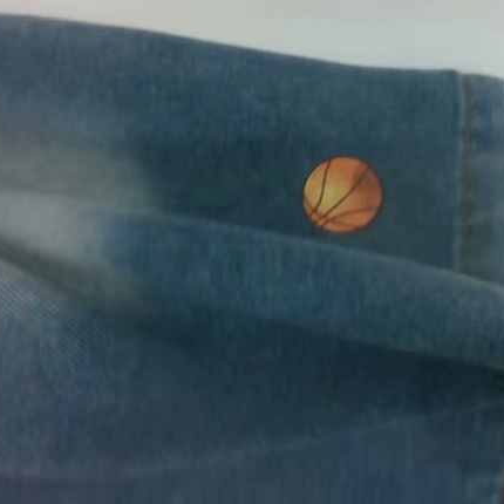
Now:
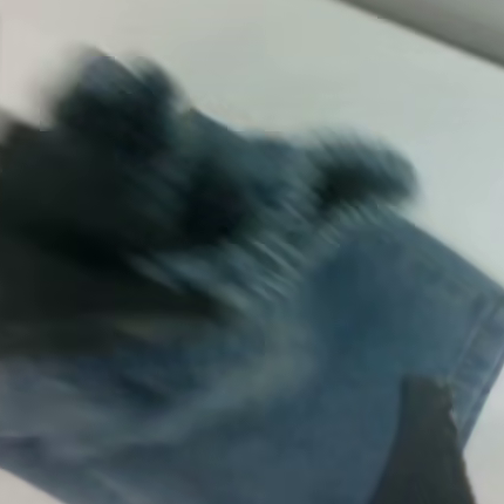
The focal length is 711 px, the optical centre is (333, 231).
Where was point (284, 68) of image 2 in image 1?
out of view
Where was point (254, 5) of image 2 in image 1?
out of view
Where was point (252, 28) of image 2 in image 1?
out of view
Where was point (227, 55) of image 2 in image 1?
out of view
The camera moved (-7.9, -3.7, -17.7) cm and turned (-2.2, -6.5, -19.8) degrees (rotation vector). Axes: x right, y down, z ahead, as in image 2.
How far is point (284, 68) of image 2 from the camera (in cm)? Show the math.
In image 1: out of view, so can't triangulate
Depth ≈ 49.8 cm
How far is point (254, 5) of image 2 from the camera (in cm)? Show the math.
In image 1: out of view, so can't triangulate
Depth ≈ 51.4 cm
